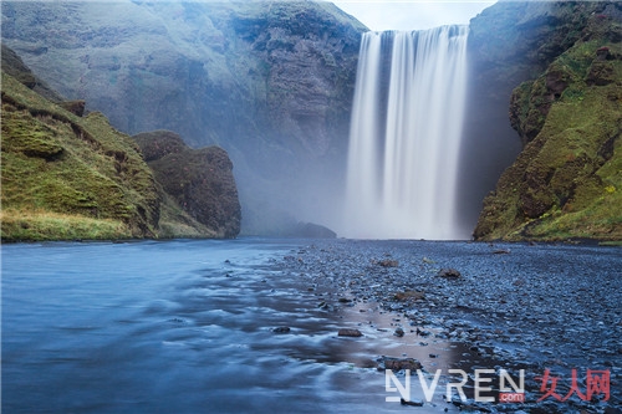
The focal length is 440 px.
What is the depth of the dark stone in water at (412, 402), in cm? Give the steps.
Edges: (400, 400), (423, 405)
Real size ≈ 25.9 cm
Size in the image = √((423 − 400)² + (405 − 400)²) = 24 px
Distance from the camera = focal length × real size / size in the image = 440 × 25.9 / 24 = 474.8 cm
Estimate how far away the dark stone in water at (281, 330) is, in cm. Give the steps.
Edges: (272, 329), (290, 329)
Real size ≈ 33.5 cm
Size in the image = 290 − 272 = 18 px
Distance from the camera = focal length × real size / size in the image = 440 × 33.5 / 18 = 818.9 cm
